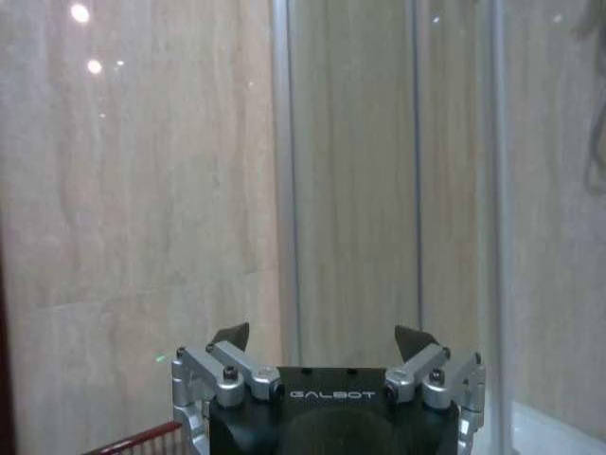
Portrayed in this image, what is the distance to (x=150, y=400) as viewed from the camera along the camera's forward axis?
24.94 inches

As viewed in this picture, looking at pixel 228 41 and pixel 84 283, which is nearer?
pixel 84 283

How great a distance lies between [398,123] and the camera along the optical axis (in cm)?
47.9

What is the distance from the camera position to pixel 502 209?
38.5 centimetres

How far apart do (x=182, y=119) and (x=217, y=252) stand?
0.226 metres

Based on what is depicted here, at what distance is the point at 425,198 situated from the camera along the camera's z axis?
44.3 cm

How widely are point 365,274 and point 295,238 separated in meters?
0.231

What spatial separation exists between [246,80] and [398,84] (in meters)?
0.386

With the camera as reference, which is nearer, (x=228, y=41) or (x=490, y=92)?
(x=490, y=92)

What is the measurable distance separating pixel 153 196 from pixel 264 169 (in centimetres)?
24.9

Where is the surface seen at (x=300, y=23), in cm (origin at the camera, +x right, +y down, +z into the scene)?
(-1.5, -35.9, 71.5)

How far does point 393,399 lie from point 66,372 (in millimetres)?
668

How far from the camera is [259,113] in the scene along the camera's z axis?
74.1 cm

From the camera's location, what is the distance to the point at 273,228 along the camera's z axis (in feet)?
2.501

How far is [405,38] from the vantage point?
0.460 metres

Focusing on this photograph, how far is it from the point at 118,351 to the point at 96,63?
41.4 centimetres

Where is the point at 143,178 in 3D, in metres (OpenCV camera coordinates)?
(-0.329, -0.078, 0.619)

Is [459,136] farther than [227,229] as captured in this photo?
No

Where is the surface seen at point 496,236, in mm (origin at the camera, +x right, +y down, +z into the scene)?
(238, 6, 387)

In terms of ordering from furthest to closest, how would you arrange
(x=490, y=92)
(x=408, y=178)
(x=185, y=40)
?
(x=185, y=40), (x=408, y=178), (x=490, y=92)

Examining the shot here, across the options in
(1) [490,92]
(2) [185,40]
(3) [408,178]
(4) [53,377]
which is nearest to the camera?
(1) [490,92]

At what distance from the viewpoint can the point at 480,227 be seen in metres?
0.397

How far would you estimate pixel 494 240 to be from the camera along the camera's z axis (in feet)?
1.273
